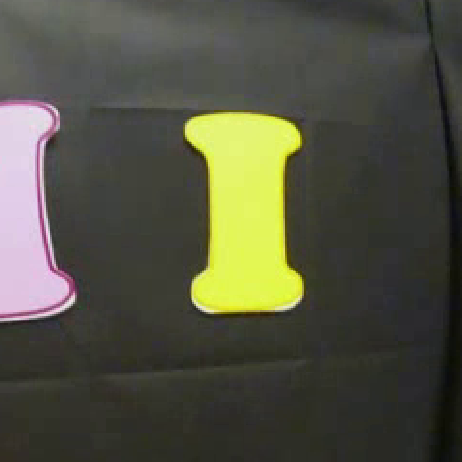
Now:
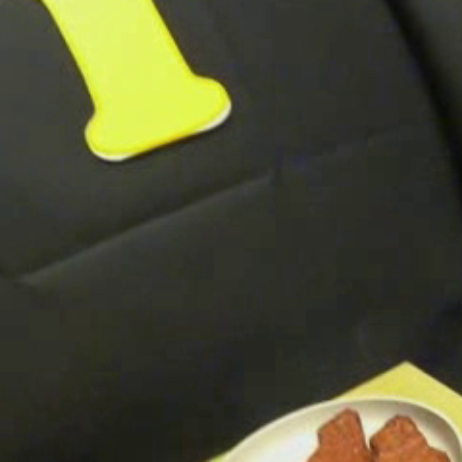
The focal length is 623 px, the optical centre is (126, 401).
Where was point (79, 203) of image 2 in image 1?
[168, 334]
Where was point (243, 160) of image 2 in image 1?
[295, 342]
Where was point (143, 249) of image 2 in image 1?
[198, 383]
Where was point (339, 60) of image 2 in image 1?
[396, 283]
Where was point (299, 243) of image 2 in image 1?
[307, 413]
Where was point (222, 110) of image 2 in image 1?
[295, 299]
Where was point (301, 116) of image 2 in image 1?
[349, 320]
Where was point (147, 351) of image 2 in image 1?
[167, 459]
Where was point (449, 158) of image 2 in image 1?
[443, 380]
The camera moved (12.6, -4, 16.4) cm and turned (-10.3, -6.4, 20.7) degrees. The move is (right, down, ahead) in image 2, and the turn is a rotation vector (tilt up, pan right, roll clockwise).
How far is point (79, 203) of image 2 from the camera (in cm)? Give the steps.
Same point in image 1: (168, 334)
Lens distortion: too large to triangulate
Estimated depth ≈ 61.1 cm
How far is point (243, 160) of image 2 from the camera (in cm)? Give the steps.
Same point in image 1: (295, 342)
Lens distortion: too large to triangulate
Estimated depth ≈ 63.7 cm
